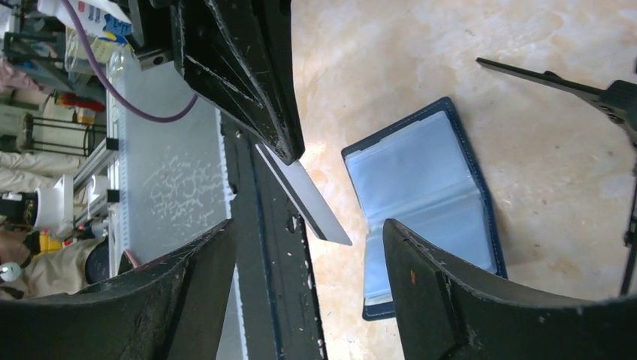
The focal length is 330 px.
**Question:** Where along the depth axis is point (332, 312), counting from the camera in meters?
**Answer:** Around 0.312 m

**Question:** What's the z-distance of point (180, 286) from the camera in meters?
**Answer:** Around 0.085 m

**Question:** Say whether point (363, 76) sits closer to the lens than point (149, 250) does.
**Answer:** Yes

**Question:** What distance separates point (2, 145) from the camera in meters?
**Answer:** Around 3.220 m

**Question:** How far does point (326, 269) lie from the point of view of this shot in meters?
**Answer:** Around 0.321 m

